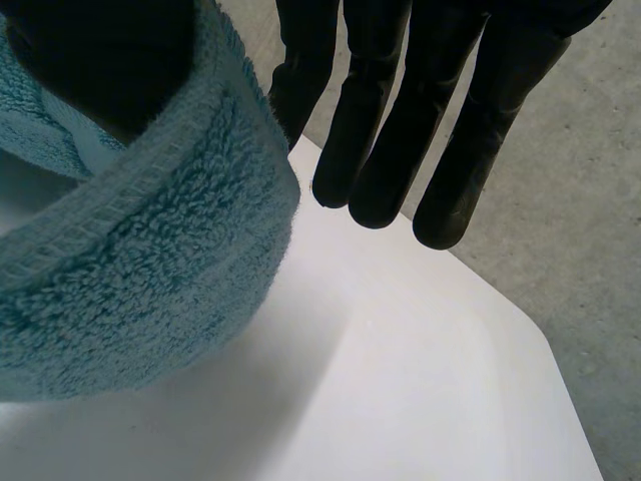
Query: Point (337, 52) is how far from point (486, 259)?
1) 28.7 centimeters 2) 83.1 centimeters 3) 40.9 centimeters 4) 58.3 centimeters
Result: 3) 40.9 centimeters
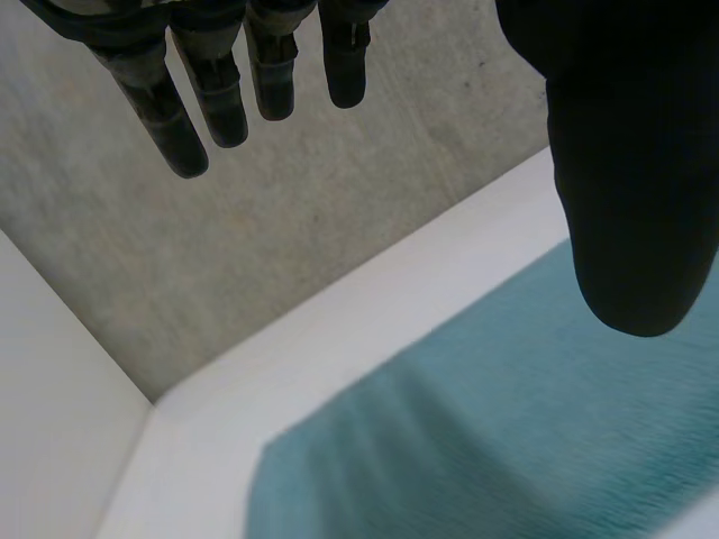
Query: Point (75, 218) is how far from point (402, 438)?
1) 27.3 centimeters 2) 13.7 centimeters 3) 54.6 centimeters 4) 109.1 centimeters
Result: 3) 54.6 centimeters
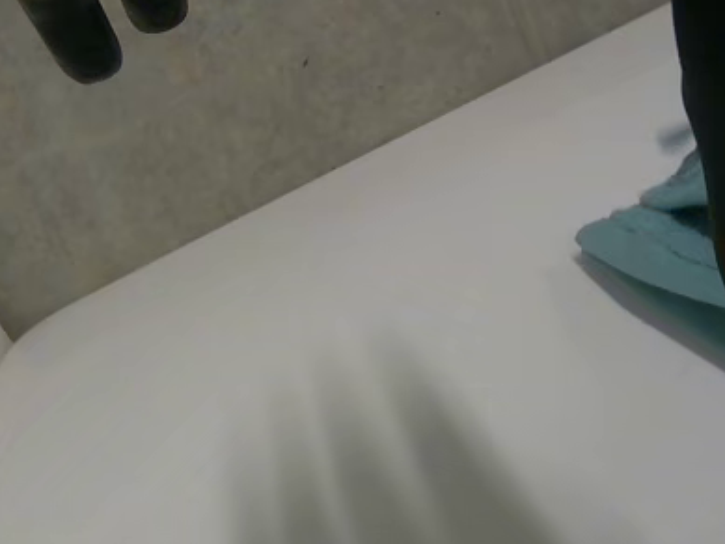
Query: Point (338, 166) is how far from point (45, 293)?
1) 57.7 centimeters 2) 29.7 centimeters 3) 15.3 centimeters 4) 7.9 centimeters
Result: 2) 29.7 centimeters
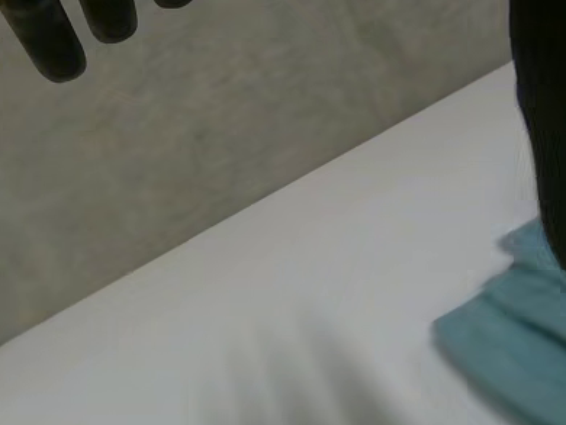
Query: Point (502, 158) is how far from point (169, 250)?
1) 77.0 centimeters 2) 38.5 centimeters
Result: 2) 38.5 centimeters
